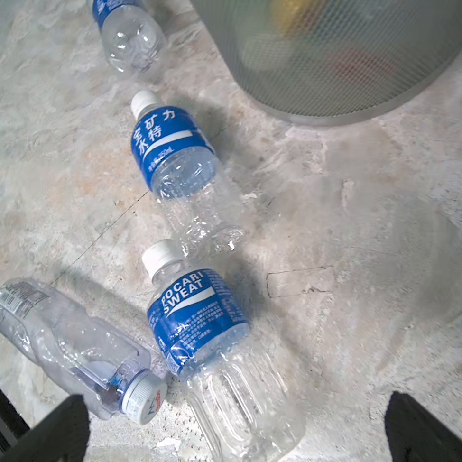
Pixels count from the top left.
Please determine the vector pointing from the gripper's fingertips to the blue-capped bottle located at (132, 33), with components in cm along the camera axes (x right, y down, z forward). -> -9.5, -22.3, 20.8
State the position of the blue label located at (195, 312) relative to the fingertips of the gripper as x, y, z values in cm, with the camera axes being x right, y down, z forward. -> -2.5, 0.2, 12.1
